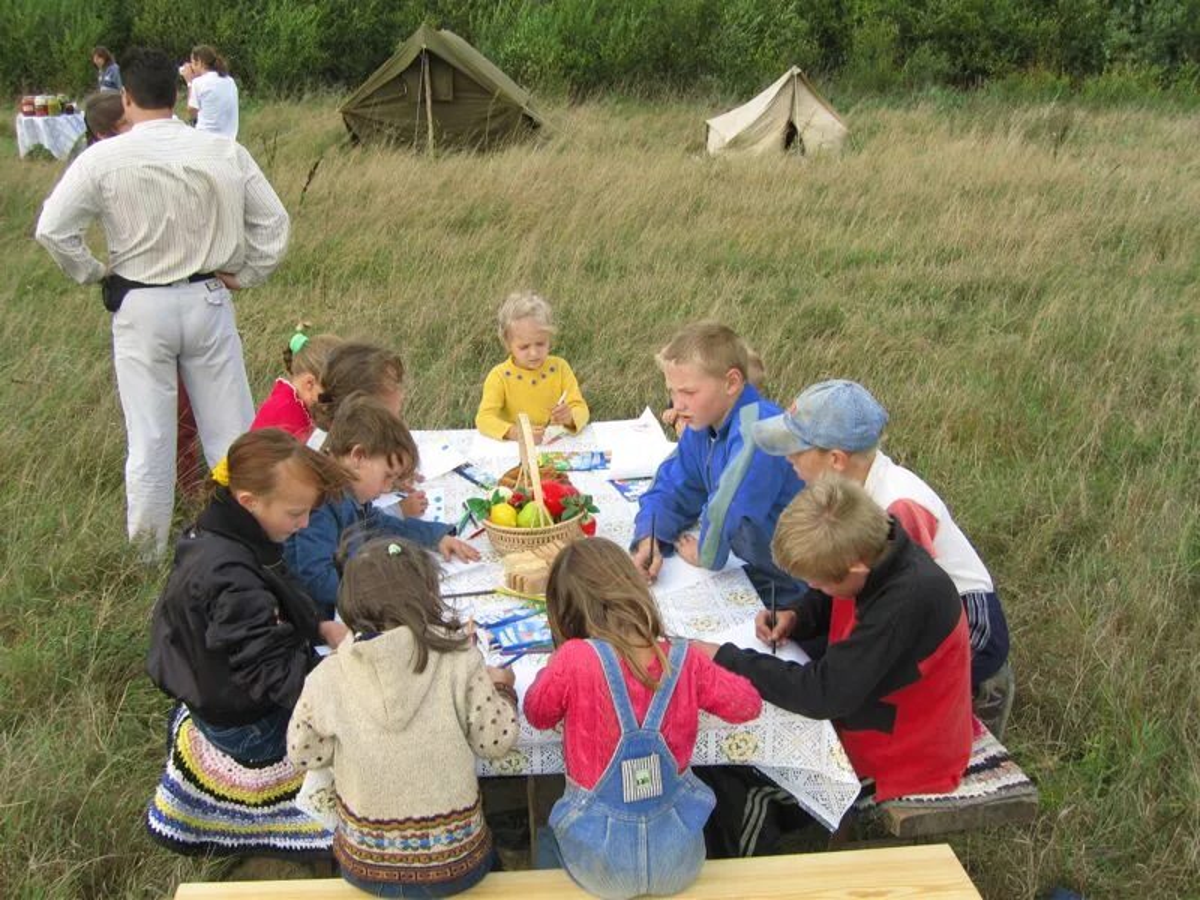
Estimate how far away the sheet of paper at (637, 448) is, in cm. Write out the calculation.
Endpoints: (608, 467), (674, 443)
Real size ≈ 28.6 cm
Size in pixels = √((674 - 608)² + (467 - 443)²) = 70 px
Focal length ≈ 1100 px
Depth = focal length · real size / size in pixels = 1100 · 28.6 / 70 = 449.4 cm
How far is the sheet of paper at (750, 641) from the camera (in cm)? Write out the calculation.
Endpoints: (713, 636), (809, 659)
Real size ≈ 26.6 cm
Size in pixels = √((809 - 713)² + (659 - 636)²) = 99 px
Depth = focal length · real size / size in pixels = 1100 · 26.6 / 99 = 295.6 cm
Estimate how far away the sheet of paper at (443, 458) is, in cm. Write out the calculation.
Endpoints: (418, 456), (468, 456)
Real size ≈ 19.5 cm
Size in pixels = 468 - 418 = 50 px
Depth = focal length · real size / size in pixels = 1100 · 19.5 / 50 = 429.0 cm
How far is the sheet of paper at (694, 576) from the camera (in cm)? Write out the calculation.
Endpoints: (657, 577), (748, 582)
Real size ≈ 28.1 cm
Size in pixels = √((748 - 657)² + (582 - 577)²) = 91 px
Depth = focal length · real size / size in pixels = 1100 · 28.1 / 91 = 339.7 cm
